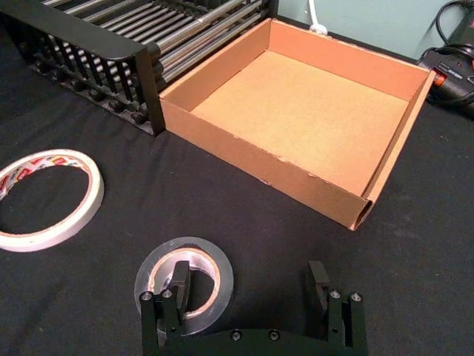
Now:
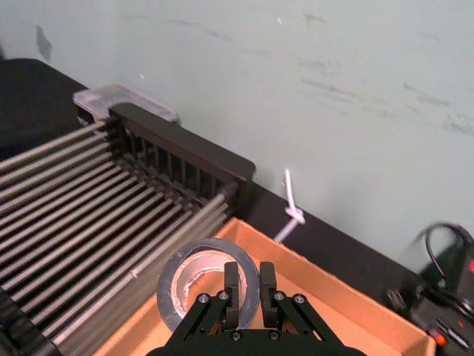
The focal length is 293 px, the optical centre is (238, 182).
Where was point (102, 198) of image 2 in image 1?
[151, 23]
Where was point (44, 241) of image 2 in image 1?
hidden
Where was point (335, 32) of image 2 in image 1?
out of view
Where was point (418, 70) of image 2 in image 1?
out of view
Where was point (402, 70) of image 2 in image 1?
out of view
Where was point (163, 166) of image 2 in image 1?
out of view
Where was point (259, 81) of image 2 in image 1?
out of view
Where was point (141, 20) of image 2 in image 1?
out of view
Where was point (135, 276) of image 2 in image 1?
[201, 22]
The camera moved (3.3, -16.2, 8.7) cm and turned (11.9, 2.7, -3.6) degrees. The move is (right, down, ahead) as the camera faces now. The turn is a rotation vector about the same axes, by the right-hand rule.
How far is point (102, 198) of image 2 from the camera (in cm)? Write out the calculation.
Same point in image 1: (151, 23)
Lens distortion: small
Corrected for the turn = (151, 23) rotated by (-11.9, -2.7, 3.6) degrees = (152, 88)
Parallax in y = 88 - 198 = -110 px
Pixels from centre = 88 - 182 = -94 px
Depth = (focal length * move down - pixels from centre * move ahead) / parallax = (293 * (-16.2) - (-94) * 8.7) / (-110) = (-4746.6 - (-817.8)) / (-110) = -3928.8 / (-110) = 35.7 cm
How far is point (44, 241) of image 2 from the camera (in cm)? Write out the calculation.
Same point in image 1: hidden, so can't triangulate
Depth by eye ≈ 30.7 cm
